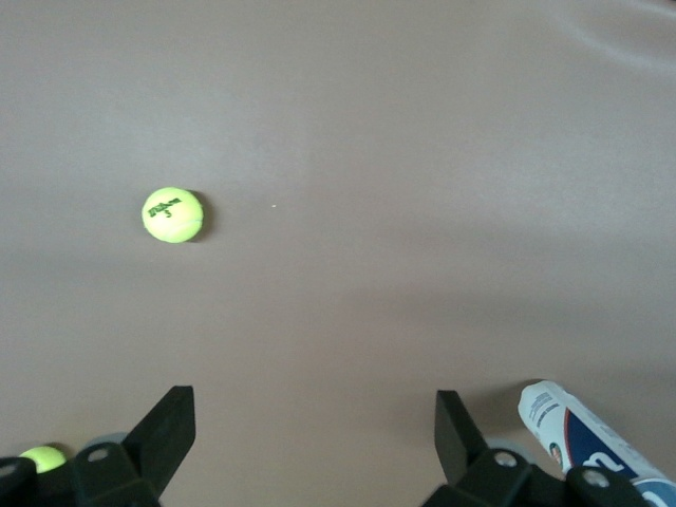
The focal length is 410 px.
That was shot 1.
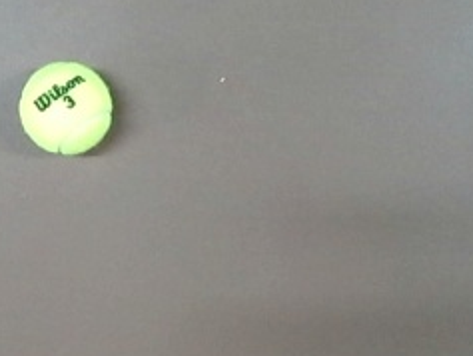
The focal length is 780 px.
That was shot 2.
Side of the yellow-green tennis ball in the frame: left.
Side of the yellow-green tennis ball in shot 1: left.
